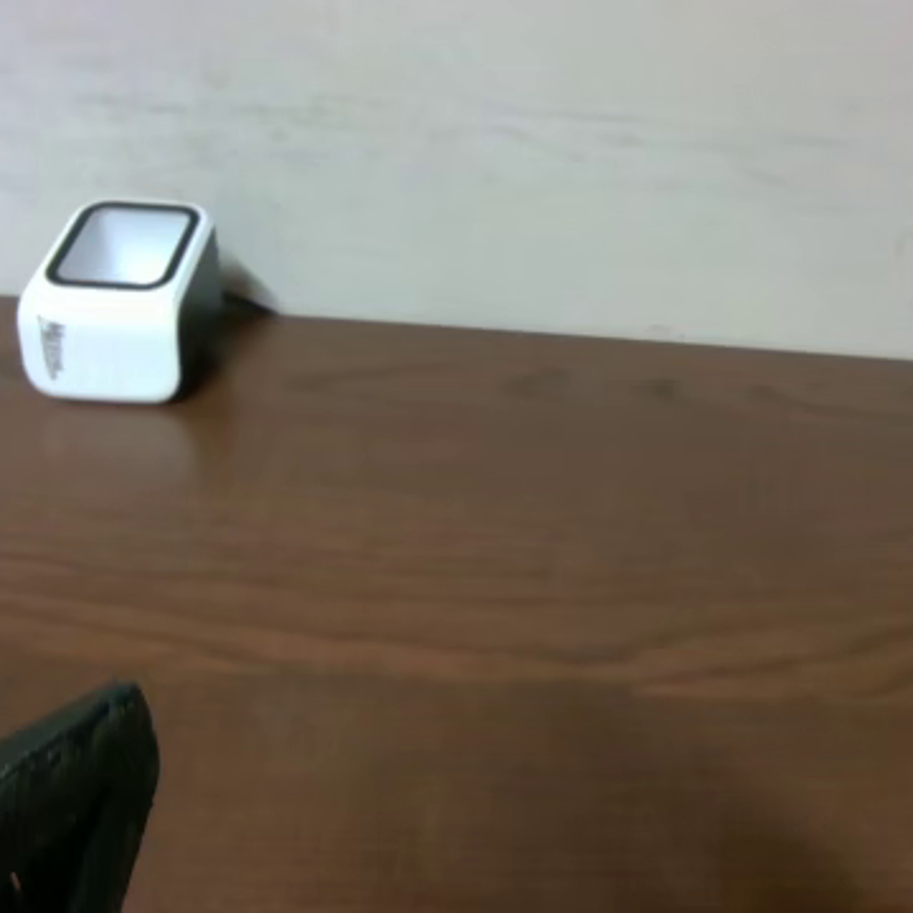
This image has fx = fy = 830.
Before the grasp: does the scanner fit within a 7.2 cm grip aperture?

no

